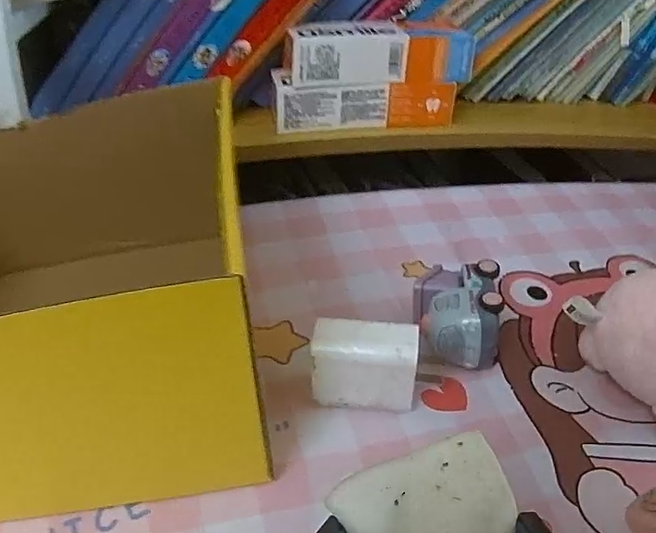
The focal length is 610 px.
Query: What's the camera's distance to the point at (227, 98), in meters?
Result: 0.339 m.
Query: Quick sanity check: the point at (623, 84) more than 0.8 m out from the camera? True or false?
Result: False.
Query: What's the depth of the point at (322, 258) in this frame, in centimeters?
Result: 41.5 cm.
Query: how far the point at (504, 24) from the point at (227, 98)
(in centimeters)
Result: 29.9 cm.
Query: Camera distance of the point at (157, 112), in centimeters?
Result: 36.8 cm.
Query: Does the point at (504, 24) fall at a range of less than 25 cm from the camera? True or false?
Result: False.
